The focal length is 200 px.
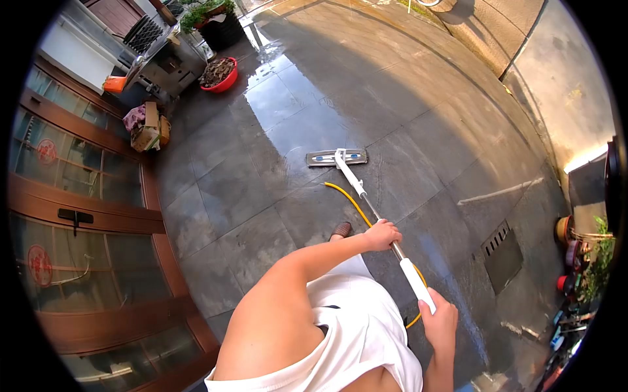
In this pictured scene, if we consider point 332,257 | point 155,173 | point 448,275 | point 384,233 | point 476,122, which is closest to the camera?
point 332,257

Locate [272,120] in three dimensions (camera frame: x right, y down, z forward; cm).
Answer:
(-37.5, -57.7, 168.6)

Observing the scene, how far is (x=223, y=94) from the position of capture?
5.980 feet

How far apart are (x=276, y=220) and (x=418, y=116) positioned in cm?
145.6

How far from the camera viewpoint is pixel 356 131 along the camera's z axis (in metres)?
1.52

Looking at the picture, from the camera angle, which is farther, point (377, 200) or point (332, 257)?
point (377, 200)

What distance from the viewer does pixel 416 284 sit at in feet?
1.26

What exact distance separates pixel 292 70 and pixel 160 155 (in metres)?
1.73

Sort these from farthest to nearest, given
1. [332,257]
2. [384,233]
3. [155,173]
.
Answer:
[155,173], [384,233], [332,257]

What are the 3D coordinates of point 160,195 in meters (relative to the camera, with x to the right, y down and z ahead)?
(-1.649, 0.113, 1.678)

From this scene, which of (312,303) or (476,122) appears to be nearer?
(312,303)

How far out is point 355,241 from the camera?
0.48m

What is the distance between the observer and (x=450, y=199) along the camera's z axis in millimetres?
1300

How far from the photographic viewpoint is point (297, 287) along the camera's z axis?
299mm

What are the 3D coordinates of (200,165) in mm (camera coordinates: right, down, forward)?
(-1080, -187, 1686)

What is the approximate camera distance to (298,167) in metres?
1.53

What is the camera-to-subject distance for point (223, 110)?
1795 mm

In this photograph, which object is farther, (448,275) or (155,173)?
(155,173)

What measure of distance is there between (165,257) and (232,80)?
188.7 centimetres

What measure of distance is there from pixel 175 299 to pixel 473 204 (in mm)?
2587

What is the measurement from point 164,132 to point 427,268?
9.527ft

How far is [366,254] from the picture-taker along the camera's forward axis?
1323 mm

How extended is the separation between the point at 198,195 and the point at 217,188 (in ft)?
0.73
